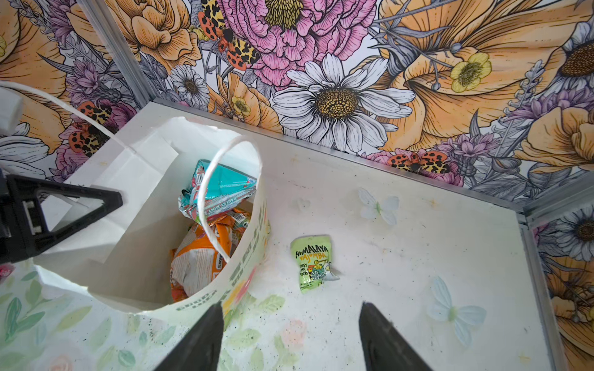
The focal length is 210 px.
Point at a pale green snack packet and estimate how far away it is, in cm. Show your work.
Position in the image: (313, 261)
Edge pixels: (298, 265), (331, 257)
Apparent size = √((331 - 298)² + (265 - 257)²) = 34 px
Actual size ≈ 7.0 cm
Distance = focal length × actual size / apparent size = 210 × 7.0 / 34 = 43.2 cm
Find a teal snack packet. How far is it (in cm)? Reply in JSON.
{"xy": [225, 186], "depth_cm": 28.2}
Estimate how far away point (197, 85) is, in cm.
62.9
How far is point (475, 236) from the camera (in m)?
0.491
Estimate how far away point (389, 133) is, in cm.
52.9
